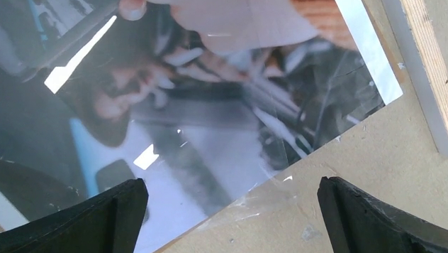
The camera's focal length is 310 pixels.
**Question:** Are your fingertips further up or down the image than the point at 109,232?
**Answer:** The fingertips are further up in the image.

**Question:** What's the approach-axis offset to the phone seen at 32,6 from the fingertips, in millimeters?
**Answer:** Approx. 101 millimeters.

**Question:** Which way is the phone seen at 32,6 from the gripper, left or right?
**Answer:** Hmm, left.

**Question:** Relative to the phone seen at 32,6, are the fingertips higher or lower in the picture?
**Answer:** In the picture, the fingertips appear lower than the phone seen at 32,6.

